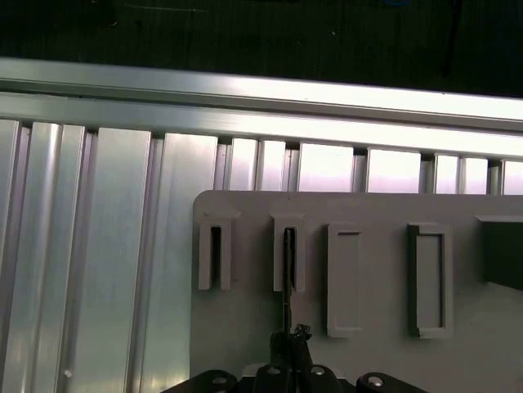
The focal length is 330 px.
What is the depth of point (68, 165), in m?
0.19
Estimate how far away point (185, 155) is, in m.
0.19
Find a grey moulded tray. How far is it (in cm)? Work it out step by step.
Pixel: (407, 294)
Endpoints: (356, 378), (359, 194)
Size in pixels = sqrt((359 - 356)^2 + (378 - 194)^2) = 184 px
Physical size: about 10.2 cm
Distance from the camera = focal length * physical size / size in pixels = 330 * 10.2 / 184 = 18.3 cm
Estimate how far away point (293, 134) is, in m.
0.19
